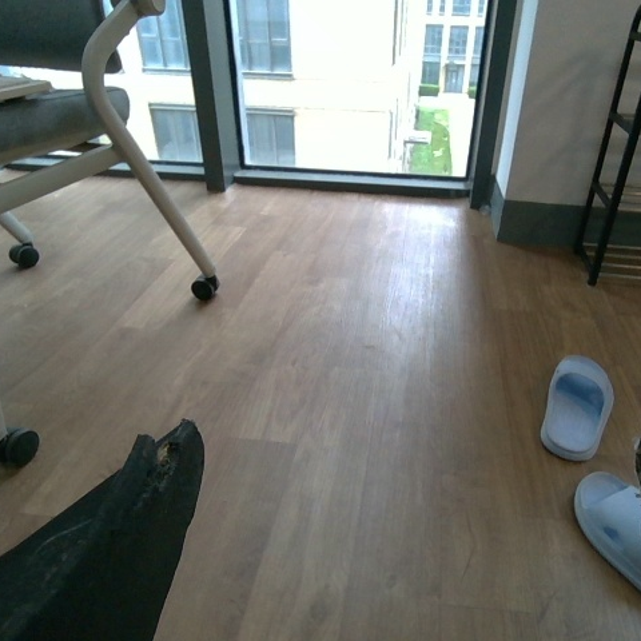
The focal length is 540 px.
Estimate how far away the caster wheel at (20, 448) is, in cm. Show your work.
True size: about 4.8 cm
Endpoints: (0, 441), (35, 453)
Size in the image = sqrt((35 - 0)^2 + (453 - 441)^2) = 37 px
Depth = focal length * true size / size in the image = 540 * 4.8 / 37 = 70.1 cm
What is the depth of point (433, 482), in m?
0.72
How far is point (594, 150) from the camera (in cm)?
121.8
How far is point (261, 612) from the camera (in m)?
0.58
